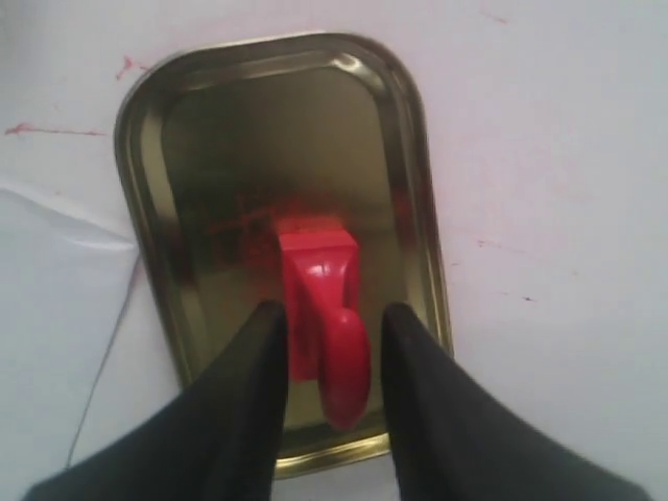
Along the viewing direction, how far away is the lid floor at (261, 135) in cm?
Answer: It's about 14.8 cm away.
Between the lid floor at (261, 135) and the point at (325, 162), what's the distance in cm?
Answer: About 2.0 cm.
what depth is the point at (464, 303) at
I need it in cm.
Answer: That's 17.6 cm.
Along the viewing direction, how far away is the point at (480, 405) in cm?
Answer: About 7.7 cm from the camera.
The point at (246, 316) — depth in cm?
Answer: Depth: 15.8 cm.
Give an estimate of the distance between the point at (480, 405) and the point at (600, 112). I need it in cm.
Answer: Around 13.2 cm.
Estimate the camera's range to the point at (600, 112). I need it in cm.
Answer: 17.1 cm, roughly.
